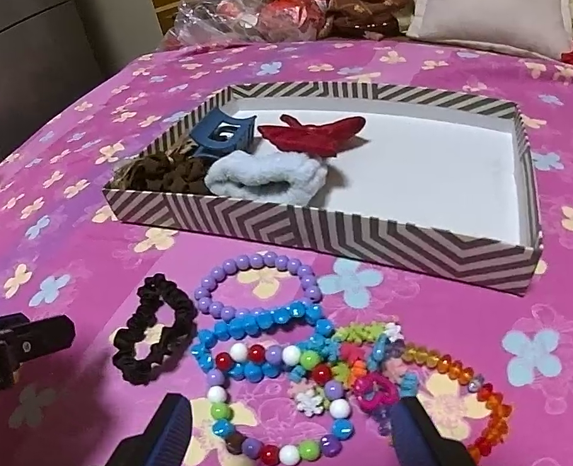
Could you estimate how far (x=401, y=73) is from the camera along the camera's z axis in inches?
18.62

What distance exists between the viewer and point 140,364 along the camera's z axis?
0.193m

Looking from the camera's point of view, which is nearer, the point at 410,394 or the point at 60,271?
the point at 410,394

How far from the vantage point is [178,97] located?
0.606 m

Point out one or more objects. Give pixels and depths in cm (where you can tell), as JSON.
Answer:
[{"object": "red bow", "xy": [314, 132]}, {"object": "purple bead bracelet", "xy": [258, 280]}, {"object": "striped box", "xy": [324, 239], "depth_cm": 23.8}, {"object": "blue bead bracelet", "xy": [254, 340]}, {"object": "black scrunchie", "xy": [151, 335]}, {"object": "brown scrunchie", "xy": [162, 169], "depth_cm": 31.4}]

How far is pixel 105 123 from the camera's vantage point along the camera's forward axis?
23.64 inches

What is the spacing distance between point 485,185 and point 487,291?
0.113m

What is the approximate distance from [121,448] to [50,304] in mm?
240

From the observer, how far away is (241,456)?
0.156 metres

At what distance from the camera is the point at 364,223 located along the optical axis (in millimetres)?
215

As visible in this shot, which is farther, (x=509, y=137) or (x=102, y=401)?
(x=509, y=137)

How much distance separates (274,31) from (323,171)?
0.778m

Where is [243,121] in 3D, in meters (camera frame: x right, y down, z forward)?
(-0.042, -0.114, 0.377)

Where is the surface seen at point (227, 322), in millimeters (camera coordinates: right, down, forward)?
(-35, 52, 219)

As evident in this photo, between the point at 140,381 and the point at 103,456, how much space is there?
4.9cm

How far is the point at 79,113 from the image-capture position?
703mm

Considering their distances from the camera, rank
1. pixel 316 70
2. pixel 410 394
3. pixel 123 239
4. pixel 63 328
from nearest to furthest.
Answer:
pixel 410 394, pixel 63 328, pixel 123 239, pixel 316 70

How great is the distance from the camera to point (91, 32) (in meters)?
1.542
